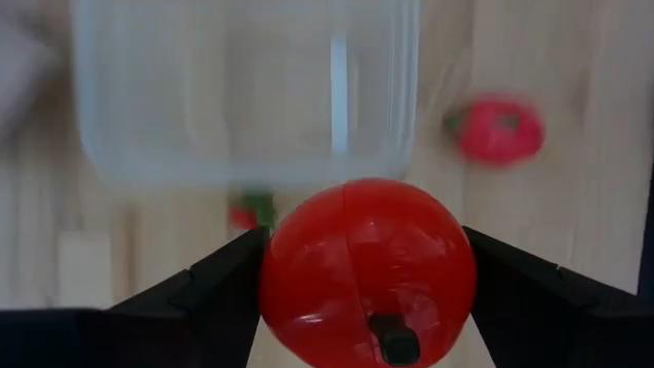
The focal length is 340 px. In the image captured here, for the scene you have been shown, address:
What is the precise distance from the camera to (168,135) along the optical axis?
0.893ft

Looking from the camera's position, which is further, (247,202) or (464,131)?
(247,202)

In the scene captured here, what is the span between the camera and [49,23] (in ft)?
0.864

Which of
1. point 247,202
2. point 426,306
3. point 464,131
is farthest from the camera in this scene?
point 247,202

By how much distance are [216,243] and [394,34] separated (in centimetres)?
22.5

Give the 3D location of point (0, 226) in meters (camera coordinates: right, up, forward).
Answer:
(-0.264, -0.034, 0.272)

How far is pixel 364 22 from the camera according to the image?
26.9 cm

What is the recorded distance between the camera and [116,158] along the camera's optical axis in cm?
27.3

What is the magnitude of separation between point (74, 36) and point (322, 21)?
0.195 m

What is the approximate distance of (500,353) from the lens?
0.080 m

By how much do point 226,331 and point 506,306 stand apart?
64mm

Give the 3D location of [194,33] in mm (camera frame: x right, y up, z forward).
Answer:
(-105, 119, 266)

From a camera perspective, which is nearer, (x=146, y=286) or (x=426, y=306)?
(x=426, y=306)

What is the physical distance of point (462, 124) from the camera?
245mm

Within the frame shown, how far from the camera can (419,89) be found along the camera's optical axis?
274 mm

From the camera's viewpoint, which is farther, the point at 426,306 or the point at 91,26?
the point at 91,26

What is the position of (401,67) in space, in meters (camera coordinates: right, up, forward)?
(0.060, 0.095, 0.272)

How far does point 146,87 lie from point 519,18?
0.307 meters

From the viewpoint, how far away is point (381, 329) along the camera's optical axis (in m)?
0.076

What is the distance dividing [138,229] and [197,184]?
0.205ft

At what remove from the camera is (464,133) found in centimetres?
24.2

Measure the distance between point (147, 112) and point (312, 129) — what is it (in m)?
0.133

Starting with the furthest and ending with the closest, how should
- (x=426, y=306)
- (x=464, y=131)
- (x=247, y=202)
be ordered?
(x=247, y=202) > (x=464, y=131) > (x=426, y=306)
